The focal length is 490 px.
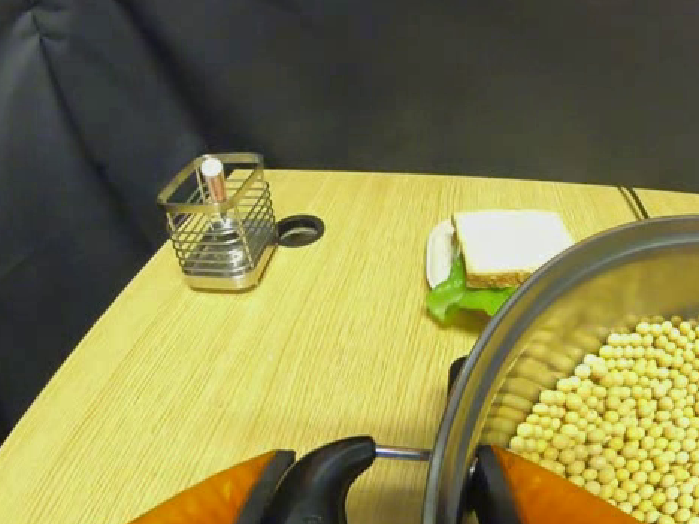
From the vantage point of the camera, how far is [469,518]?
0.113 m

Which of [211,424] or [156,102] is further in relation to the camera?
[156,102]

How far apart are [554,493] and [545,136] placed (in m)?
0.536

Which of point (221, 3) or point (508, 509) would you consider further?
point (221, 3)

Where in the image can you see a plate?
(441, 253)

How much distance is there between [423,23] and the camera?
1.561 ft

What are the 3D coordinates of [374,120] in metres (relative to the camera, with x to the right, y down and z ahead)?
(0.030, -0.205, 0.583)

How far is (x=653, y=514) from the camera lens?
0.403 feet

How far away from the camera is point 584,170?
1.832 feet

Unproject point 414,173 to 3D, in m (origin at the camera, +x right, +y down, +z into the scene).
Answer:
(0.086, -0.133, 0.622)

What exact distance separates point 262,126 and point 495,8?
35.4 cm

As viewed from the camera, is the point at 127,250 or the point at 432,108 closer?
the point at 432,108

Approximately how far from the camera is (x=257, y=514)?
103 mm

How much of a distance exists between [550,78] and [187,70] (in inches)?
18.78

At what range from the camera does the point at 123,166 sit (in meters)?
0.739

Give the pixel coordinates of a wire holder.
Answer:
(220,220)

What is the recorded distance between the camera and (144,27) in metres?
0.552

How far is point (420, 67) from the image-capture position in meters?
0.517

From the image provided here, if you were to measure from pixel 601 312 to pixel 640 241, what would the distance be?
0.125ft
